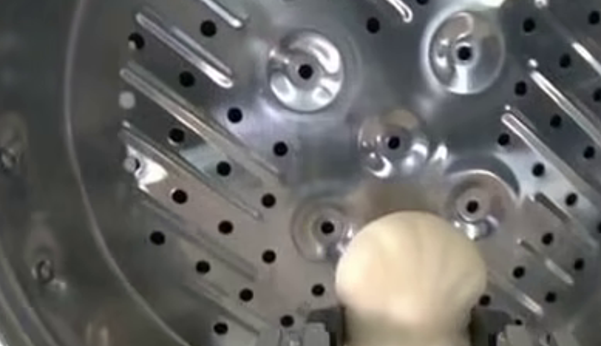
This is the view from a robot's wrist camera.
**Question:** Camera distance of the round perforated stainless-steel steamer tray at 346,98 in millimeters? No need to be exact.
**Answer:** Roughly 226 mm from the viewpoint.

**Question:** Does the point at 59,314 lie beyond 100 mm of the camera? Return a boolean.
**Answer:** True

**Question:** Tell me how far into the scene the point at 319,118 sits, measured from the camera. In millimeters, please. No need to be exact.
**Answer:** The depth is 228 mm.

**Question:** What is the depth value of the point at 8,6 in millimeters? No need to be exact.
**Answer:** The depth is 179 mm.

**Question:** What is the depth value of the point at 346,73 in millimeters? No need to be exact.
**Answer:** Maybe 224 mm.

